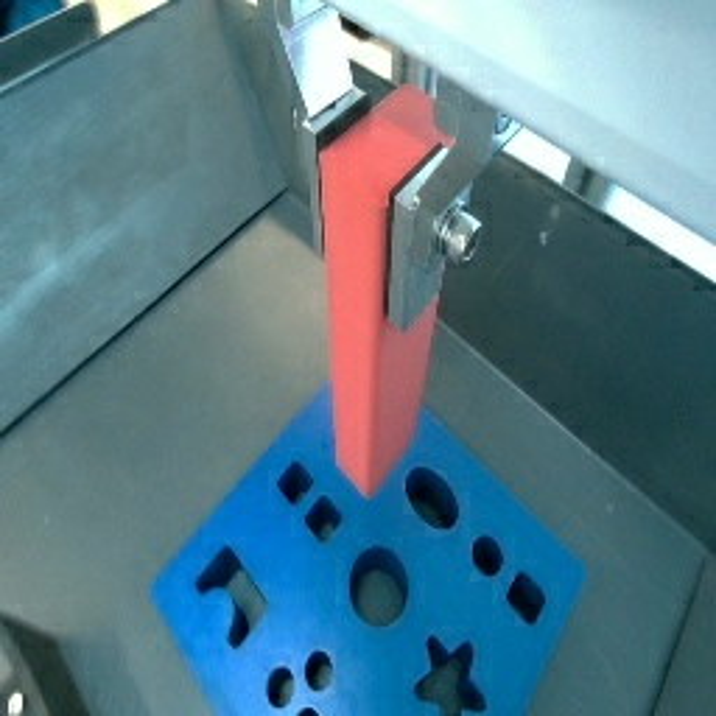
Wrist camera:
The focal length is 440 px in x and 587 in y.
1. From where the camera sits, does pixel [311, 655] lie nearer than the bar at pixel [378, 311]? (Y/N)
N.
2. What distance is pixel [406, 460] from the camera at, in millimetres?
I'd estimate 359 millimetres.
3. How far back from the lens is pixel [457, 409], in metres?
It's 0.436 metres away.
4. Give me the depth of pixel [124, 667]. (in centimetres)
About 34.2 centimetres from the camera.
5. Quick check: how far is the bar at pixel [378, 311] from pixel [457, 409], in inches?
Close to 12.3 inches.
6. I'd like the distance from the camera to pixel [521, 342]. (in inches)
Maybe 16.8 inches.
